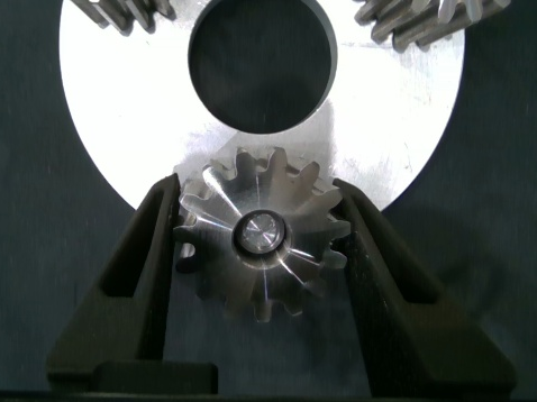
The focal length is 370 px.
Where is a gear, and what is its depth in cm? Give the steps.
Pixel: (260, 228)
Edges: (247, 304), (281, 148)
Size in the image = √((281 - 247)² + (304 - 148)²) = 160 px
Physical size ≈ 4.4 cm
Depth = focal length · physical size / size in the image = 370 · 4.4 / 160 = 10.2 cm
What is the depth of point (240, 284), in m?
0.100
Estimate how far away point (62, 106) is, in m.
0.132
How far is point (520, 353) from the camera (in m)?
0.151
